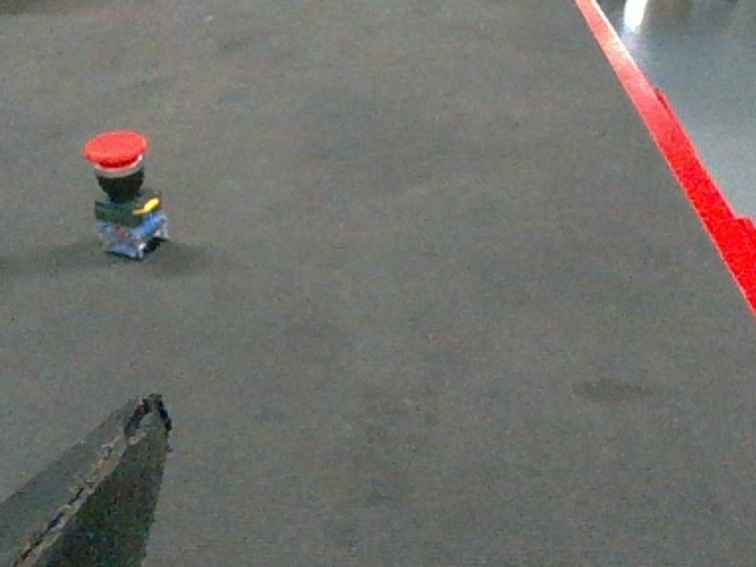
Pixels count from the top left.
In this image, how far are the gripper's fingertips from the dark conveyor belt? Reply in plain English. -> About 35.3 centimetres from the dark conveyor belt.
